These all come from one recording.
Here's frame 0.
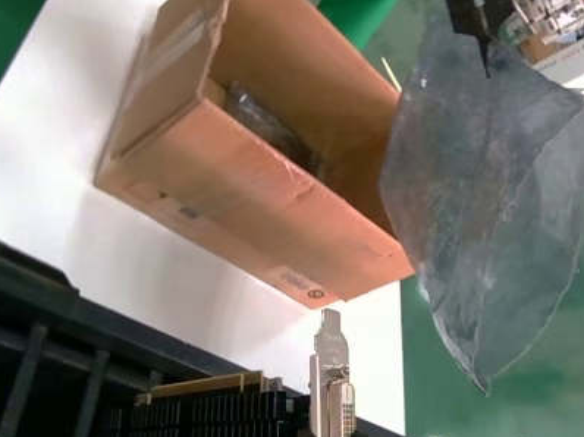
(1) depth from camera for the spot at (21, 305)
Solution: 11.8 inches
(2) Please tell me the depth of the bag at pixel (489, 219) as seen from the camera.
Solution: 10.7 inches
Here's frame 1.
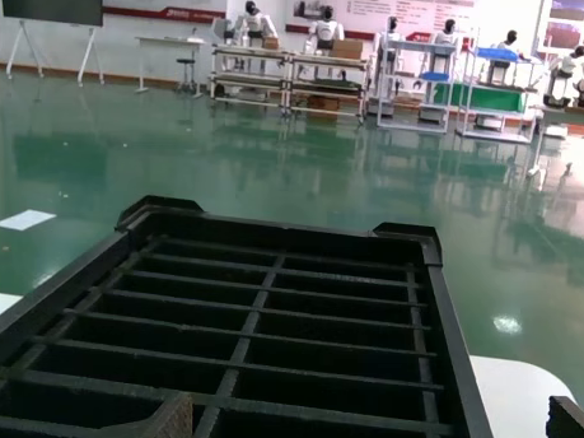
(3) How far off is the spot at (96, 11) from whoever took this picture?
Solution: 248.7 inches
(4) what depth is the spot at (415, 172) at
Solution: 161.4 inches
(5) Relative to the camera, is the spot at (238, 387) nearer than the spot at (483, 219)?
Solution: yep
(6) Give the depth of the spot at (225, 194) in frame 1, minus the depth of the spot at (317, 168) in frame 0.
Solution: 97.8 inches
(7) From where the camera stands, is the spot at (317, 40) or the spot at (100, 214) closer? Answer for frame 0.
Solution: the spot at (100, 214)
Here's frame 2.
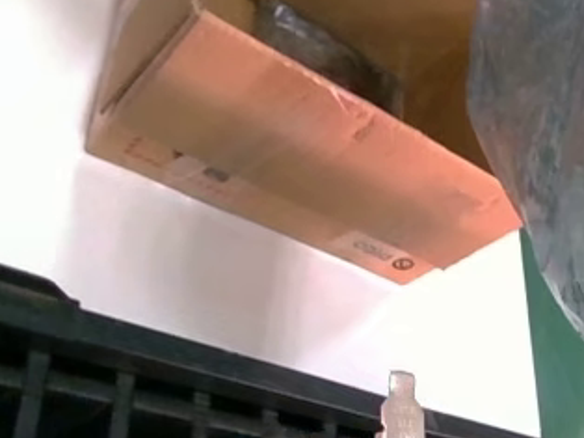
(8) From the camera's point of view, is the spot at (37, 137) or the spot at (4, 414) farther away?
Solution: the spot at (37, 137)
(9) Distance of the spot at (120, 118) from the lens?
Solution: 19.8 inches
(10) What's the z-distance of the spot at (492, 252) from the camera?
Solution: 30.8 inches
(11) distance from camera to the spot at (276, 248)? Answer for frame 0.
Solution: 23.7 inches
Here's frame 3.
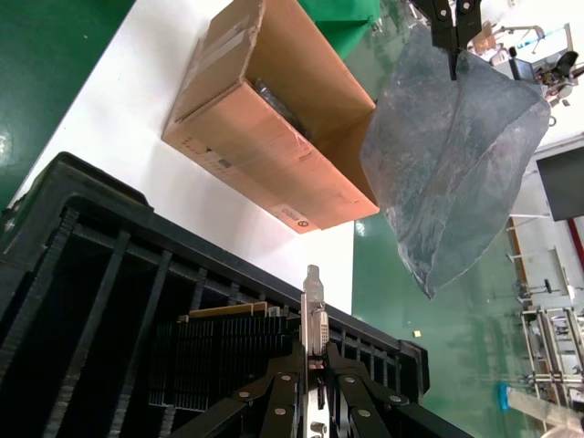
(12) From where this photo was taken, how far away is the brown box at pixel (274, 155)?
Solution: 19.4 inches
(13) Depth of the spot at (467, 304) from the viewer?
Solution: 152.8 inches
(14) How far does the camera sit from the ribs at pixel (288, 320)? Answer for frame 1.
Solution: 16.8 inches
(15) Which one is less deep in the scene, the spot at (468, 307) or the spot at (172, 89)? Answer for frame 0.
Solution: the spot at (468, 307)
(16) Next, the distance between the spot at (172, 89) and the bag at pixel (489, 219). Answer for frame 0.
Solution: 12.6 inches
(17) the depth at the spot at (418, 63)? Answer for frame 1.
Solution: 224.3 inches
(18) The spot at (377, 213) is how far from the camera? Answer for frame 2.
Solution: 22.6 inches
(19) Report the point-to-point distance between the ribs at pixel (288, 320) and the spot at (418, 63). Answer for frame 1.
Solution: 228.7 inches
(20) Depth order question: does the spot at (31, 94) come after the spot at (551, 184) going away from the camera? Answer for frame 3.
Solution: nope
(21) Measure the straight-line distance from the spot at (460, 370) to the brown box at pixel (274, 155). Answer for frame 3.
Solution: 137.0 inches
